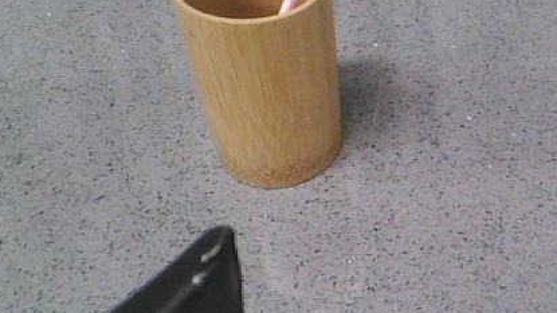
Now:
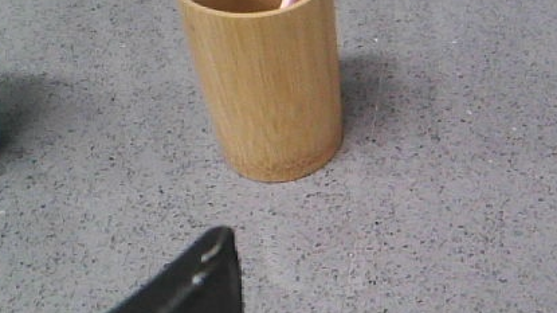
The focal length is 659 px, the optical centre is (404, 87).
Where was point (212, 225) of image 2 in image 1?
[211, 227]
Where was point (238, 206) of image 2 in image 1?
[237, 212]
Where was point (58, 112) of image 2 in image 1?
[57, 117]
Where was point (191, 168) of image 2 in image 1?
[190, 174]
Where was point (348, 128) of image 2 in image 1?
[347, 133]
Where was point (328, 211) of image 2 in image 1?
[327, 217]
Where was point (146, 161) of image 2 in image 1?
[145, 167]
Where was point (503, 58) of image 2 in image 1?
[503, 63]
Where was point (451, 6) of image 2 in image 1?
[451, 10]
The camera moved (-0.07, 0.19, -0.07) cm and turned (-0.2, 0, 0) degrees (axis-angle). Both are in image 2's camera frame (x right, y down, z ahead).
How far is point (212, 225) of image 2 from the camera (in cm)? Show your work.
Same point in image 1: (211, 227)
Lens distortion: small
With the camera's turn undone = (211, 227) rotated by (0.2, 0, 0) degrees = (211, 225)
Shift in x = 211 − 212 = -1 px, too small to triangulate
Estimated depth ≈ 37.6 cm
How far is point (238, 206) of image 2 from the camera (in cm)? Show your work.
Same point in image 1: (237, 212)
Lens distortion: small
With the camera's turn undone = (237, 212) rotated by (0.2, 0, 0) degrees = (237, 210)
Shift in y = 210 − 206 = 4 px, too small to triangulate
Estimated depth ≈ 38.6 cm
